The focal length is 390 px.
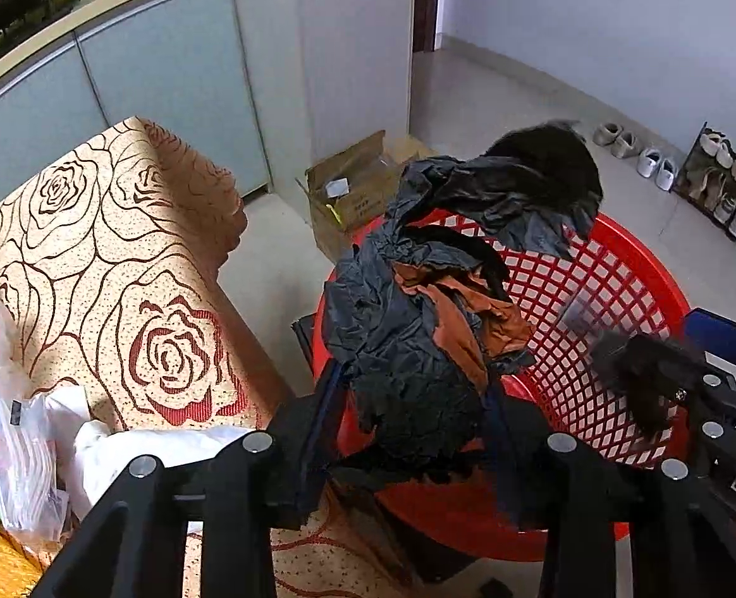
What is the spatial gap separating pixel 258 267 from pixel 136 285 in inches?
35.39

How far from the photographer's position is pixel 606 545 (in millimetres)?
44

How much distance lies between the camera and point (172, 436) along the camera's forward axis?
0.12 metres

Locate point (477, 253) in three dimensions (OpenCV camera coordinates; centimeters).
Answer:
(3.4, -1.4, 11.6)

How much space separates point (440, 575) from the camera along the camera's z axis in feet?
0.82

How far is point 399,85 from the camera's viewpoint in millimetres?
878

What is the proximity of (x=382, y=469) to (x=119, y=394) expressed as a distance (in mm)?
131

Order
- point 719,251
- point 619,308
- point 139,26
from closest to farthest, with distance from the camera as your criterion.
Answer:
point 619,308 < point 139,26 < point 719,251

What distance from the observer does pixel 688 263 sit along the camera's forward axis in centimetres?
98.3

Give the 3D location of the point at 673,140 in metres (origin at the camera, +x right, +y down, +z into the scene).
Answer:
(1.325, -0.685, 1.214)

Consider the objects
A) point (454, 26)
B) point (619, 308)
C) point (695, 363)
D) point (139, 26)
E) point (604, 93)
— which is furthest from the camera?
point (454, 26)

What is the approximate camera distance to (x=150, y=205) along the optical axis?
0.22m

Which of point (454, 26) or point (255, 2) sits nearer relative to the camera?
point (255, 2)

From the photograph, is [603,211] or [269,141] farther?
[603,211]

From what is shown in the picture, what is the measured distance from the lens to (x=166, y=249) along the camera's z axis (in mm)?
198

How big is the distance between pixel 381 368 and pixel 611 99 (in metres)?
1.91

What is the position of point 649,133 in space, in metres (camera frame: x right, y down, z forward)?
(1.247, -0.734, 1.294)

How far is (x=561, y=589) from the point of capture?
39mm

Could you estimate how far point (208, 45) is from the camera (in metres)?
0.73

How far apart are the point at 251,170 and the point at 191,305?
1.04 meters

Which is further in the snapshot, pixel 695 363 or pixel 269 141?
pixel 269 141

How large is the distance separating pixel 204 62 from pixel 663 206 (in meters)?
1.58

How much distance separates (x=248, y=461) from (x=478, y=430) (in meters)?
0.06
